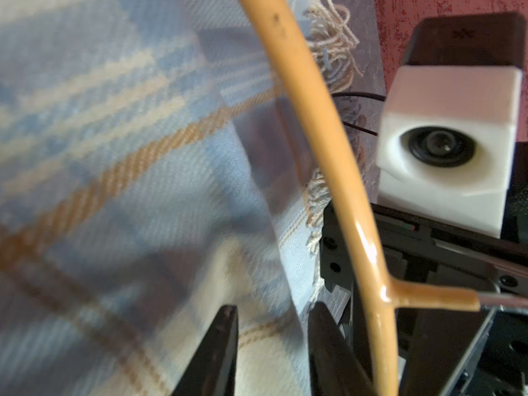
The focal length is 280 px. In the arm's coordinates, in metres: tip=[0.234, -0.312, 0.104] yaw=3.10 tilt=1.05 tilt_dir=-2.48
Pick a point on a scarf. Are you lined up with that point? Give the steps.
Scarf: pixel (53, 129)
Going straight down, the gripper lands at: (207, 294)
Gap right in the picture ≈ -0.061 m
Gap up in the picture ≈ 0.053 m
Picture right, in the arm's axes = (cos(yaw), sin(yaw)) = (cos(3.10), sin(3.10)) = (-0.999, 0.042)
Picture up, in the arm's axes = (-sin(yaw), cos(yaw)) = (-0.042, -0.999)
Move = gap right × picture right + gap up × picture up = -0.061 × (-0.999, 0.042) + 0.053 × (-0.042, -0.999) = (0.059, -0.056) m
Target = tip + move = (0.234, -0.312) + (0.059, -0.056) = (0.293, -0.368) m
Distance to move = √(0.059² + (-0.056)²) = 0.081 m
Lined up (within 0.02 m)? 0.081 ≥ 0.02, so no
